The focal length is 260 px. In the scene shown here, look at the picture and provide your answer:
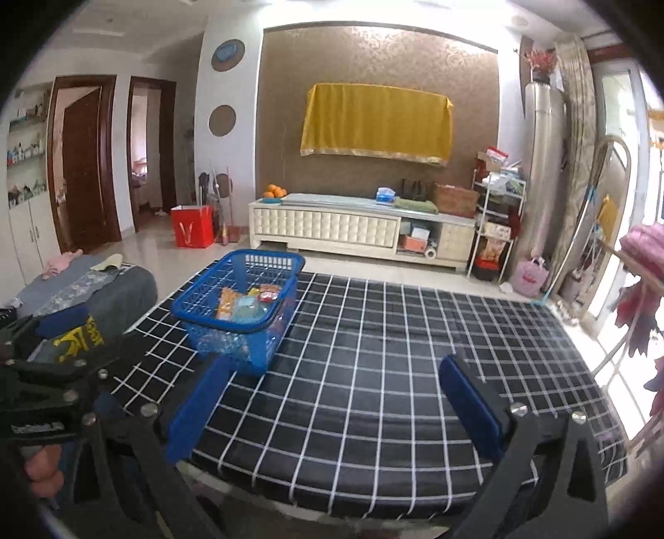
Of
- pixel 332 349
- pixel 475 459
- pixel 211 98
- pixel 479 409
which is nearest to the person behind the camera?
pixel 479 409

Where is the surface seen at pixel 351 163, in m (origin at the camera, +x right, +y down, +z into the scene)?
(0.140, -0.927, 1.836)

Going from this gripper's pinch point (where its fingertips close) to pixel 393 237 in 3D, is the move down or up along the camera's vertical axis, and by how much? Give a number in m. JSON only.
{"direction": "up", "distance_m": 0.350}

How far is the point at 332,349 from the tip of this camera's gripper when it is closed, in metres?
0.339

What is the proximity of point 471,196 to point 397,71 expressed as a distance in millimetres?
1137

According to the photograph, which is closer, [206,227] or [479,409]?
[479,409]

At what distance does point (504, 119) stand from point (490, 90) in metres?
0.268

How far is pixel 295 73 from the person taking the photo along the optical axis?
4.985 ft

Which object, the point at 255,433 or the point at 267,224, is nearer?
the point at 255,433

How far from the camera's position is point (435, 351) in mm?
460

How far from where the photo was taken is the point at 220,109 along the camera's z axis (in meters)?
1.693

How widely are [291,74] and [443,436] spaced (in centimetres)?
233.1

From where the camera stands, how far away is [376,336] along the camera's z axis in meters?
0.498

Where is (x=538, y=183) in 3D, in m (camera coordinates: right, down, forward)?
(1.485, -0.713, 1.283)

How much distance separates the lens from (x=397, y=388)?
0.381 m

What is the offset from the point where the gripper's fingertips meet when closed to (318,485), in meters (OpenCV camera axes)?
(-0.018, 0.206, 0.103)

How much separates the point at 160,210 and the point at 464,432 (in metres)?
4.097

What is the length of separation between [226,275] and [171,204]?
3380 millimetres

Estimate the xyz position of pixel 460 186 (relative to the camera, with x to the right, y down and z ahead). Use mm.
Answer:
(1025, -770, 1759)

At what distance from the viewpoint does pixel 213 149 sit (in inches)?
73.69

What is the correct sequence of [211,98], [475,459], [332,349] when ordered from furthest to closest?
[211,98] → [332,349] → [475,459]

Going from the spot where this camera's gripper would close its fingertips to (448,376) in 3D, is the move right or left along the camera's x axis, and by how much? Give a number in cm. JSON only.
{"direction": "right", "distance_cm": 5.3}

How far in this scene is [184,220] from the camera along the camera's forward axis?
1789mm

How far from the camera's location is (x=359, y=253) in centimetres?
182.6

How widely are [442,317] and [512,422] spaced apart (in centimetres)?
53.5

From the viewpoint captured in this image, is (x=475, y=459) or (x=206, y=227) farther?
(x=206, y=227)

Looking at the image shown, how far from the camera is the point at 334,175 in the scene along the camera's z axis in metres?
1.899
